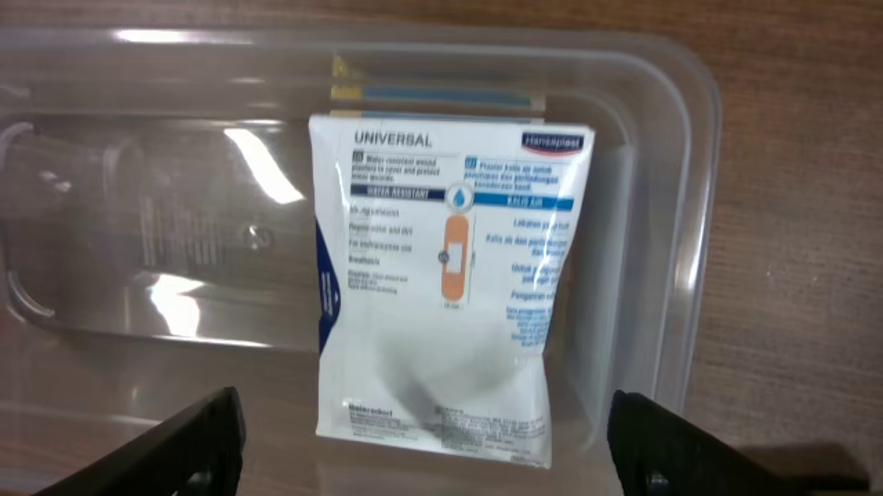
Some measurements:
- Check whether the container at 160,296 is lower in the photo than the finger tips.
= no
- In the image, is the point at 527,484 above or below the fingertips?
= below
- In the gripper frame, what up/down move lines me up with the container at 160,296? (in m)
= down 0.047
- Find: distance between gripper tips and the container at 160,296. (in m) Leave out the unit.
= 0.195
